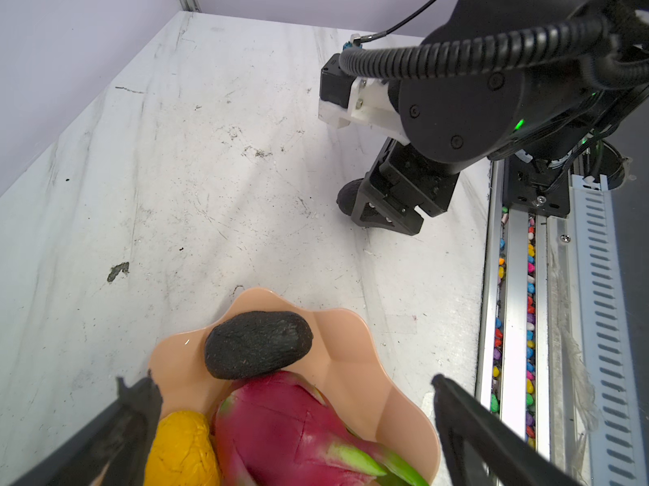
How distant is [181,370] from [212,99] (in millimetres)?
434

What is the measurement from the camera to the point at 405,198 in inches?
9.55

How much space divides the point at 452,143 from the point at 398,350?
0.220 meters

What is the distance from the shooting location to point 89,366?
286mm

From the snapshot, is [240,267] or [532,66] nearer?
[532,66]

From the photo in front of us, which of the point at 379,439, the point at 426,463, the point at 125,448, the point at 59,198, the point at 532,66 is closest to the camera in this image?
the point at 125,448

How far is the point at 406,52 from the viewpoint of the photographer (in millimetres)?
117

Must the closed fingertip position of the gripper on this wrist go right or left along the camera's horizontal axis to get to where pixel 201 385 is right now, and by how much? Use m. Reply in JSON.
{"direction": "left", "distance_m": 0.110}

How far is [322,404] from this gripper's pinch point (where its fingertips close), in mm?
136

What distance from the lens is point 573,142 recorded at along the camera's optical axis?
0.341m

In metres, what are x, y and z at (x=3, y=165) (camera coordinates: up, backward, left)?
(0.120, -0.398, 0.529)

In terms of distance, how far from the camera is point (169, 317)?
1.019 feet

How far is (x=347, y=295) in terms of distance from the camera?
1.062 feet

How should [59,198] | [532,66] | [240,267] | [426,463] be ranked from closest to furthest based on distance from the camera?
[532,66] < [426,463] < [240,267] < [59,198]

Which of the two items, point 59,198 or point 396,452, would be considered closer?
point 396,452

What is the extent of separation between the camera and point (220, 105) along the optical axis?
0.471 meters

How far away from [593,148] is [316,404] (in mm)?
473

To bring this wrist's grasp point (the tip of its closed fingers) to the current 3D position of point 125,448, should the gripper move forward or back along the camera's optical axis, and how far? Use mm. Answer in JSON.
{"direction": "back", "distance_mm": 20}

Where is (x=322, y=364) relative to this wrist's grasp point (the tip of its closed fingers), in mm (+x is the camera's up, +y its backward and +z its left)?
(-61, -176, -7)

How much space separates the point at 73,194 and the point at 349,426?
19.32 inches

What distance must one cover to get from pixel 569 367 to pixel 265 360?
296 mm

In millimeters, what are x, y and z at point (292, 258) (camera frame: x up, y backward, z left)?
(-18, -343, 43)

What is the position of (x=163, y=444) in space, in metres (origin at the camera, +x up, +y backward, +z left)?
(-0.138, -0.190, 0.118)

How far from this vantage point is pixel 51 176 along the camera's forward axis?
0.405 metres

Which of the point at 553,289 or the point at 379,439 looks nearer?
the point at 379,439

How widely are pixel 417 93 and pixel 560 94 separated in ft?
0.210

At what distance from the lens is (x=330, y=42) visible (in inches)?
21.46
